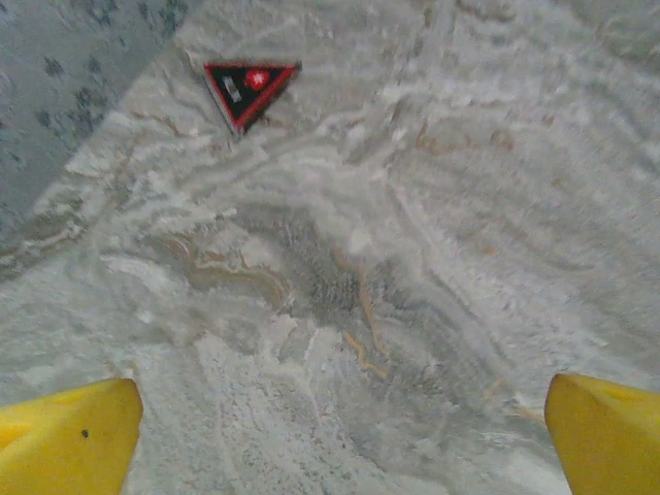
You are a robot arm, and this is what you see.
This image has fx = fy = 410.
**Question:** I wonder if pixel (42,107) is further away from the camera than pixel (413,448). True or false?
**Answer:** true

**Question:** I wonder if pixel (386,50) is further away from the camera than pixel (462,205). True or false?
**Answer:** true

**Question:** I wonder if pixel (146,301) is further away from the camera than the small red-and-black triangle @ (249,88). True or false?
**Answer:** false

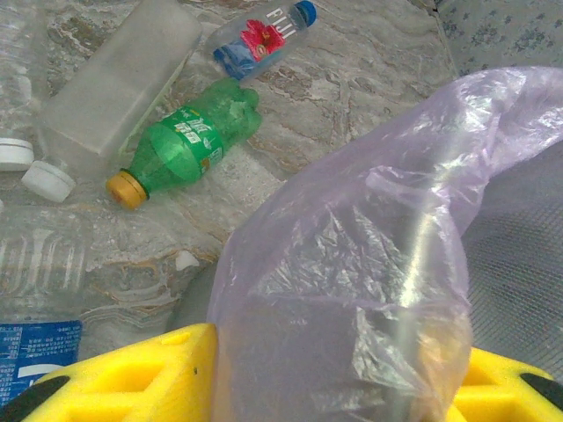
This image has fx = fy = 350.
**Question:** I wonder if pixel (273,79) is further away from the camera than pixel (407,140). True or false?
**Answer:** true

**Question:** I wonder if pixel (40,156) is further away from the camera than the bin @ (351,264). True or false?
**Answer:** true

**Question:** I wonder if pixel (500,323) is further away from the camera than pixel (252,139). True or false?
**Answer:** false

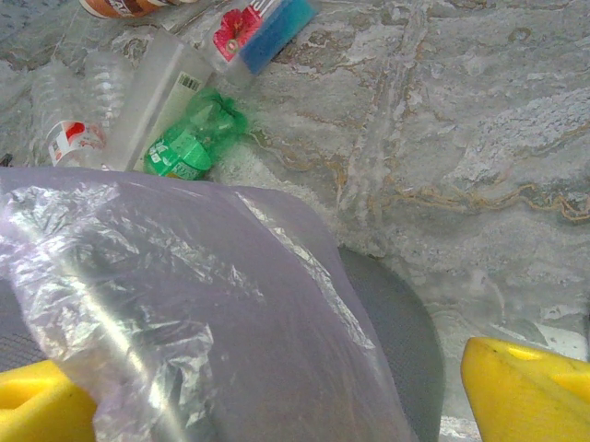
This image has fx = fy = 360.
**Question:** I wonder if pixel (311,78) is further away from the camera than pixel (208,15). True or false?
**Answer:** false

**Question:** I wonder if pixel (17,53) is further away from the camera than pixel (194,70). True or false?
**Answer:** true

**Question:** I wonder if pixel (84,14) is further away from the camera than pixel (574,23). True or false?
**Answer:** true

